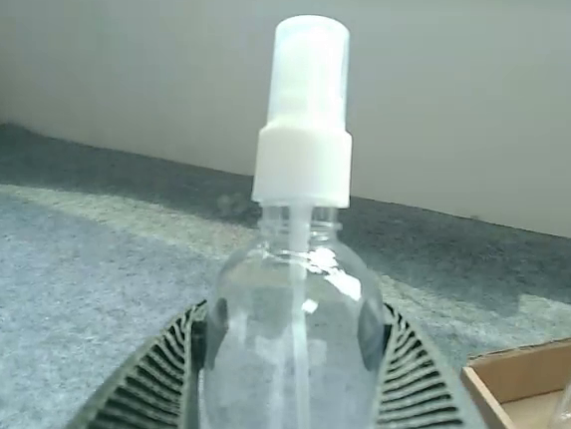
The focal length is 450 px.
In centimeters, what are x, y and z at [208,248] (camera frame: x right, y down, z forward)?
(-7.2, 3.2, 42.2)

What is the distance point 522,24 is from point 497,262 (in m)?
0.203

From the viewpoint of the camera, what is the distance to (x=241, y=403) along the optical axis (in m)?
0.101

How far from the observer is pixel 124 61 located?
571 millimetres

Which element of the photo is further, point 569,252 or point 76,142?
point 76,142

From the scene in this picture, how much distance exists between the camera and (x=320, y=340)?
3.78 inches

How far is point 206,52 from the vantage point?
0.516 meters

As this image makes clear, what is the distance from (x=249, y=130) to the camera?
21.15 inches

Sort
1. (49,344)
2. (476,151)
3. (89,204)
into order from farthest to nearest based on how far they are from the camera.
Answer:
(89,204) > (476,151) > (49,344)

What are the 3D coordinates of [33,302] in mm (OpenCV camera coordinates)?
(-198, 69, 356)

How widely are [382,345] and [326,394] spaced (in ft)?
0.061

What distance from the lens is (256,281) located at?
0.333ft

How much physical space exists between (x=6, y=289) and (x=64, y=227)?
0.323 feet

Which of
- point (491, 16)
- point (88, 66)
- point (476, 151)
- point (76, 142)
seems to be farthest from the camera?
point (76, 142)

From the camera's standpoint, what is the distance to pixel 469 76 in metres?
0.410

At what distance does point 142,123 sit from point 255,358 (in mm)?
561

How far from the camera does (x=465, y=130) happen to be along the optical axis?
432 mm

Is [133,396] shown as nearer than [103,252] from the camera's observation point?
Yes

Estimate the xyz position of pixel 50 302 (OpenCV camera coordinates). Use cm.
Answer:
(-18.5, 6.9, 35.6)

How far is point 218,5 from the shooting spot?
0.485 meters

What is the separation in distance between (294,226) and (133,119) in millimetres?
562

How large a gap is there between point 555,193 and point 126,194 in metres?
0.449

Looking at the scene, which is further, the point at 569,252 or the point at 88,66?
the point at 88,66
